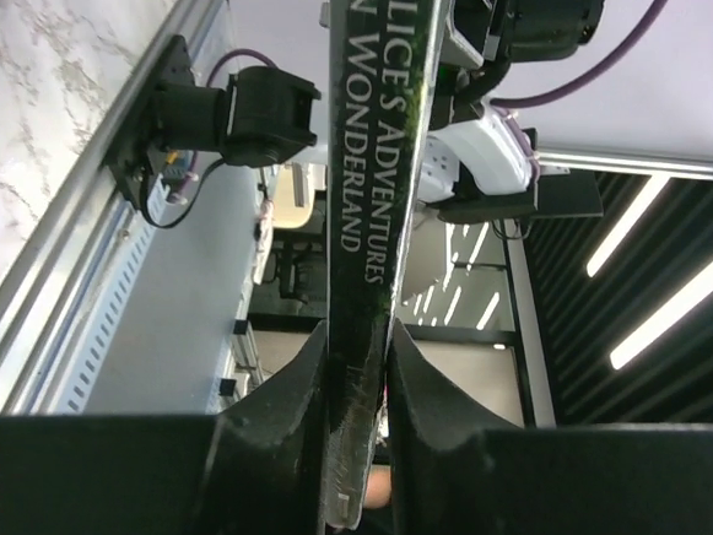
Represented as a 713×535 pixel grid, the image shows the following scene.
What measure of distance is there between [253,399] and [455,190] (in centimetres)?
49.7

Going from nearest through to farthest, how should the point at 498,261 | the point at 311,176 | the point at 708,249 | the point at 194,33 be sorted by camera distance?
1. the point at 194,33
2. the point at 311,176
3. the point at 708,249
4. the point at 498,261

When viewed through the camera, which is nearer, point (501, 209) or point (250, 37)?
point (501, 209)

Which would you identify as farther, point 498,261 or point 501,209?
point 498,261

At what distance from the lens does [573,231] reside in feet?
13.17

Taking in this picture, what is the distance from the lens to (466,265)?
16.102ft

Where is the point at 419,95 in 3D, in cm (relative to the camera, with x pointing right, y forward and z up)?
(0.9, 7.1, 2.6)

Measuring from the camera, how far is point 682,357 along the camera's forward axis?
284.6cm

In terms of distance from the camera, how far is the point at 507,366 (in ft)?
14.48

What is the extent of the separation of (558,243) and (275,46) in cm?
397.0

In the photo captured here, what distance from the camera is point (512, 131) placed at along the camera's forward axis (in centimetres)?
45.8

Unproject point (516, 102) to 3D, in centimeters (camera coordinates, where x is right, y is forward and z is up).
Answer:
(13.9, 41.3, 14.4)

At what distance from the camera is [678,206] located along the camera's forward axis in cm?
292.5

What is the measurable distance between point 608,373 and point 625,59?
336.3 cm

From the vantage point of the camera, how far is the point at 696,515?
3.0cm

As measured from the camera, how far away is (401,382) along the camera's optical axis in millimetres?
92

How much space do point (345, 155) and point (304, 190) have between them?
4.954 feet

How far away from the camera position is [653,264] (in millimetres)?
3127

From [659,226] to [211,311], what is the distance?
324.8 cm

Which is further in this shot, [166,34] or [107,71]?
[166,34]

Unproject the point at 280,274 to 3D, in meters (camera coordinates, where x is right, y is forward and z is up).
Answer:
(-0.652, 4.146, -0.057)

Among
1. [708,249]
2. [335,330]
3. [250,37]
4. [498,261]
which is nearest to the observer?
[335,330]

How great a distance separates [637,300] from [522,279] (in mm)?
1430
